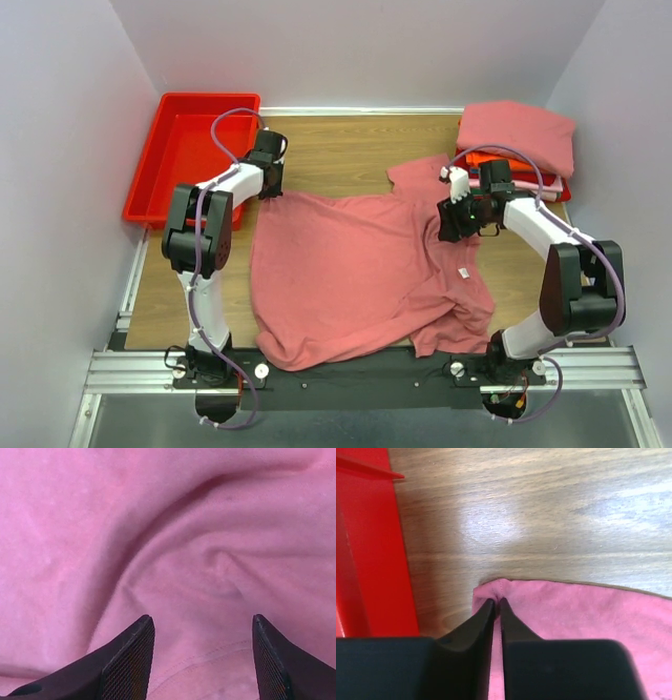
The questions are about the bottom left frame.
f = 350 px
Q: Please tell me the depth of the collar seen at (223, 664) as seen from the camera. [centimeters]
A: 19.9
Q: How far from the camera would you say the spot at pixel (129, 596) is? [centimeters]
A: 20.5
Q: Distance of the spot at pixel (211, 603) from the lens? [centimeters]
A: 19.1
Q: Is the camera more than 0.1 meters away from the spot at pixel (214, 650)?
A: yes
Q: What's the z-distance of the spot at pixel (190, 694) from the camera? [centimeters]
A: 21.0
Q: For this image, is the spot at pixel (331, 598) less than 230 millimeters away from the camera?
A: yes
